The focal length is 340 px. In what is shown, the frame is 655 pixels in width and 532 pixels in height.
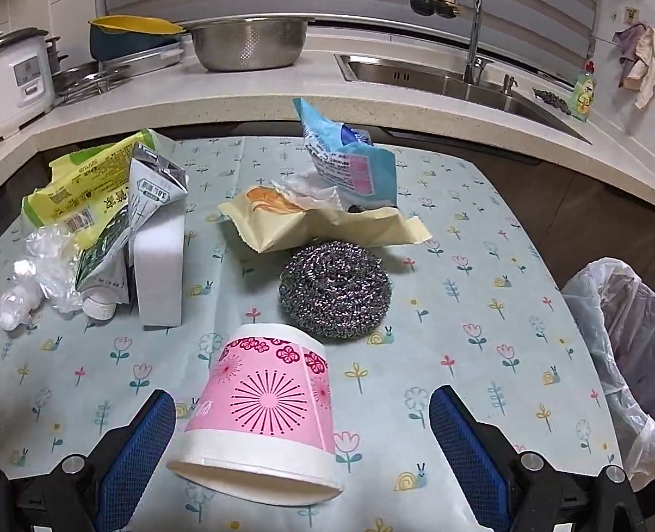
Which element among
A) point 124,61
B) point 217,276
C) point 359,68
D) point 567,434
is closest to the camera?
point 567,434

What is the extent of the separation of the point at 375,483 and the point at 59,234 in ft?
1.053

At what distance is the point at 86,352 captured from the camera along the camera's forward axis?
7.59 inches

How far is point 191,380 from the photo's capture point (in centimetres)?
18.8

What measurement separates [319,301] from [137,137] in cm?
22.5

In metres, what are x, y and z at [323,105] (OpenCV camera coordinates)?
(-0.002, -0.228, 0.441)

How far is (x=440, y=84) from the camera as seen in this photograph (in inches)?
33.05

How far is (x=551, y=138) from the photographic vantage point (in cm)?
46.8

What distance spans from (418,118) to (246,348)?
1.407 ft

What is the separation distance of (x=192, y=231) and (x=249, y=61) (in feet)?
1.461

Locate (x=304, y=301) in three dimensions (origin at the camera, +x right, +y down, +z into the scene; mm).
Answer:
(-14, 22, 207)

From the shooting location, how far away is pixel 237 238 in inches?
11.48

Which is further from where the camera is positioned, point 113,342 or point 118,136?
point 118,136

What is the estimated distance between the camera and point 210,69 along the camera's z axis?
576mm

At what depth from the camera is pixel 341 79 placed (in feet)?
1.739

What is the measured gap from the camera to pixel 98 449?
2.52 inches

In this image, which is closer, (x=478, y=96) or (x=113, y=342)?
(x=113, y=342)
